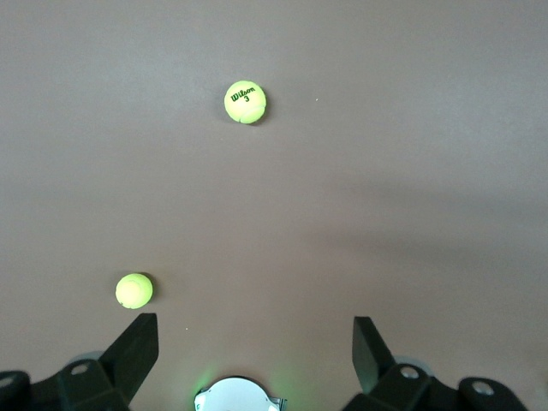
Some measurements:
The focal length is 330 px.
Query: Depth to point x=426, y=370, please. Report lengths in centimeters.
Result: 69.9cm.
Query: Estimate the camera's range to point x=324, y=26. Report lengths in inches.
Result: 21.6in.
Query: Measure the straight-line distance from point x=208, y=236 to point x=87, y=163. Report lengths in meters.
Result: 0.265m.
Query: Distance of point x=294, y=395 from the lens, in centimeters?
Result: 72.9cm.
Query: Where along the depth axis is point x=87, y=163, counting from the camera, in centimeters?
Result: 62.3cm.
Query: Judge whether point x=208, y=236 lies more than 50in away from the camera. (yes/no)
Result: No.
